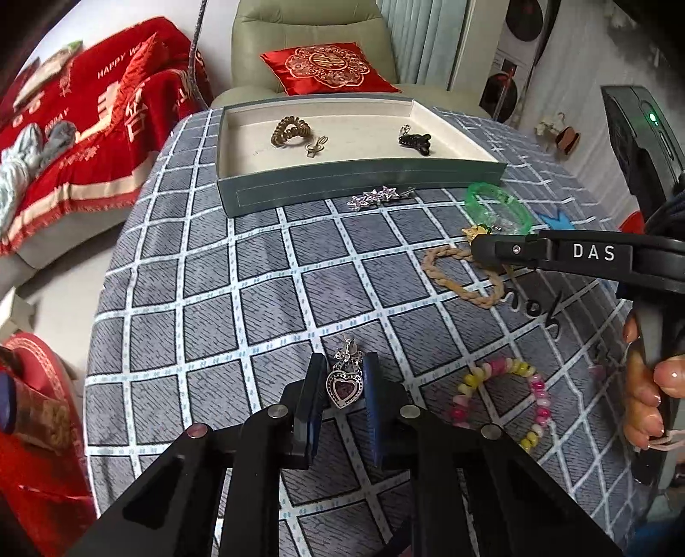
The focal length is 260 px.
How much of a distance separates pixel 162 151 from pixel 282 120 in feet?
0.548

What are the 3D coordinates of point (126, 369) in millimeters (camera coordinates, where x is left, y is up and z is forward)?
(128, -45, 110)

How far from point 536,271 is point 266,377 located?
22.3 cm

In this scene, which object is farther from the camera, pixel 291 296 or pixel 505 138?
pixel 505 138

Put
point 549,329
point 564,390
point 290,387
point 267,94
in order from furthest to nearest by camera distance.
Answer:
point 267,94, point 549,329, point 564,390, point 290,387

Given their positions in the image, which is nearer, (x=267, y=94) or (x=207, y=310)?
(x=207, y=310)

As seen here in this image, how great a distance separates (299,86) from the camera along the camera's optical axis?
0.662m

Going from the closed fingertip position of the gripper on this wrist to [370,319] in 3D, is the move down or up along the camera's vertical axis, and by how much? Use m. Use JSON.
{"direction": "up", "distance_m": 0.020}

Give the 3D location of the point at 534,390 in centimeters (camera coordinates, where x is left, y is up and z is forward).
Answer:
(-11.7, -6.0, 12.5)

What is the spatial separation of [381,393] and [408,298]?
78 mm

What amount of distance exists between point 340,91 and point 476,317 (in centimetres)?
86.3

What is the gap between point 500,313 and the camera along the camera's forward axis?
0.516ft

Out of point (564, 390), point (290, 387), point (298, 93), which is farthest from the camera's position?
point (298, 93)

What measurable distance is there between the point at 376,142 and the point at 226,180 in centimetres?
18.8

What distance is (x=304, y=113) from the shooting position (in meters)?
0.302

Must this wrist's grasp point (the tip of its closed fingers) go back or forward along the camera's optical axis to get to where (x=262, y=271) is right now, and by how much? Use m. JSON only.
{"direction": "forward", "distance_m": 0.027}

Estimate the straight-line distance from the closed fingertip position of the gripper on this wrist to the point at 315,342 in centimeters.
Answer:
1.9

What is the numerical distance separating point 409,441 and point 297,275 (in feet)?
0.380

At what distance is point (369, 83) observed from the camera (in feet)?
2.339

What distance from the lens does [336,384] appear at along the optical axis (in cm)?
12.3

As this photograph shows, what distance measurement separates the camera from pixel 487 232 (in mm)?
184

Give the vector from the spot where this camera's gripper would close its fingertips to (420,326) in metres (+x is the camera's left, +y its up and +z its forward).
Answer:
(-0.043, 0.016, 0.016)

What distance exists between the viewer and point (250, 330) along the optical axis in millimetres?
137

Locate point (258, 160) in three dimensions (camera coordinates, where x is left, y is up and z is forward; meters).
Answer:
(0.085, 0.129, 0.225)

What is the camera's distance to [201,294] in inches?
5.73

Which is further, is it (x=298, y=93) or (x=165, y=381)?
(x=298, y=93)

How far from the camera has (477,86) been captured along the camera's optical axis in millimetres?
953
